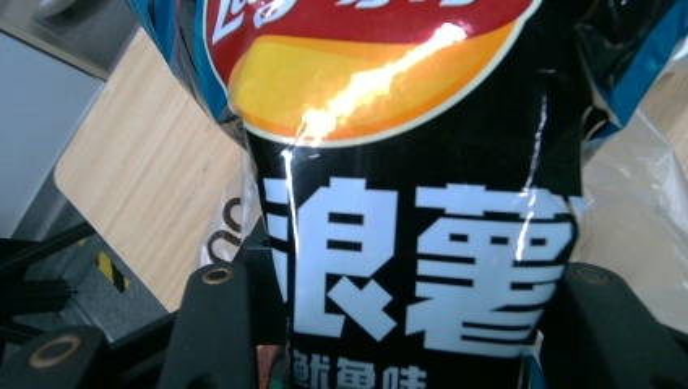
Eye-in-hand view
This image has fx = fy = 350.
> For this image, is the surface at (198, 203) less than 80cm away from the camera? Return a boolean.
True
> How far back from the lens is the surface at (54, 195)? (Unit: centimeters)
131.9
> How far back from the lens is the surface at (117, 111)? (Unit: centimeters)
41.5
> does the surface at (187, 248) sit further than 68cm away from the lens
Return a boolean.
False
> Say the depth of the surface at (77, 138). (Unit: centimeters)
43.2
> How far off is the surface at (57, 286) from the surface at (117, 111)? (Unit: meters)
1.204
